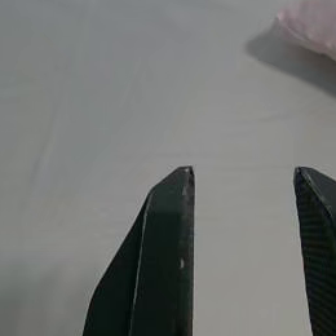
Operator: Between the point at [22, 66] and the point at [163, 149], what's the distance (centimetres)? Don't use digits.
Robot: Eighteen centimetres.
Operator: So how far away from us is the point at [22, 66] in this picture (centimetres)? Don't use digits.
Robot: Fifty-two centimetres.
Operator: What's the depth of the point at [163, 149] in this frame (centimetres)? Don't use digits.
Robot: Forty-five centimetres.
